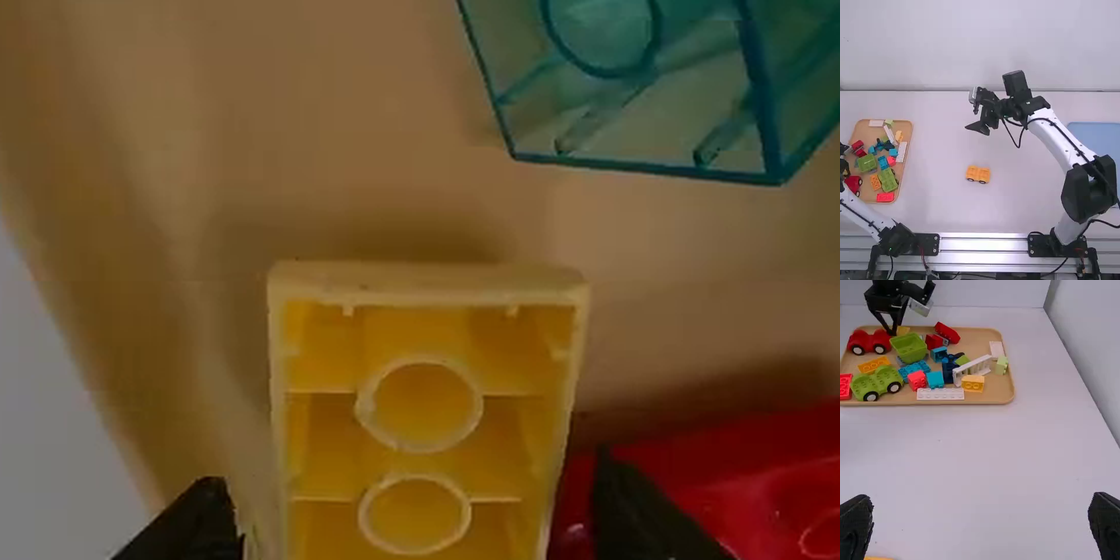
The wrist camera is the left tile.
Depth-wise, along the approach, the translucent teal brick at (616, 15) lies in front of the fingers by 0.5 cm.
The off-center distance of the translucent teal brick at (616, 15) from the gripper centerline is 1.9 cm right.
